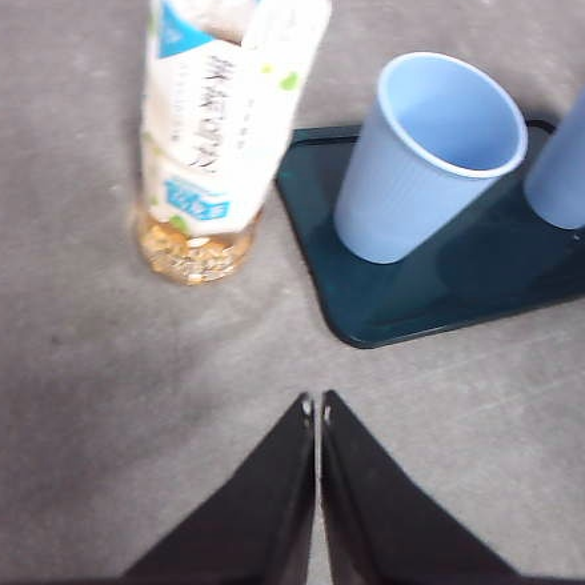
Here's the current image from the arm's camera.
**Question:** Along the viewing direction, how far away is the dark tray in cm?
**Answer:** 42.6

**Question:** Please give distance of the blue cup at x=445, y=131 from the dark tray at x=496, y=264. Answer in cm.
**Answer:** 11.0

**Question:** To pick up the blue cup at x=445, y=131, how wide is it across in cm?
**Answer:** 7.6

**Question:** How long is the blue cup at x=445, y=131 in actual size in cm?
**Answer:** 11.9

